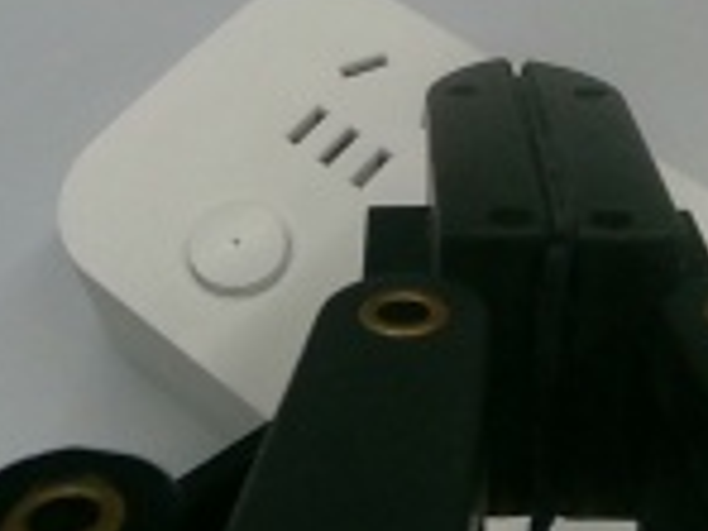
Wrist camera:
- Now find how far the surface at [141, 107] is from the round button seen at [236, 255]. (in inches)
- 1.3 in
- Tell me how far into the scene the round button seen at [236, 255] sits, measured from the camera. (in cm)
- 15.1 cm
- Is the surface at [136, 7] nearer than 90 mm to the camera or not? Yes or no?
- No
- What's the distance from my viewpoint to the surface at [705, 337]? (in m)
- 0.072 m
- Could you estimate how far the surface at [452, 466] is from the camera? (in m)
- 0.063 m
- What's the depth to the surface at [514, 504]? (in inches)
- 3.5 in
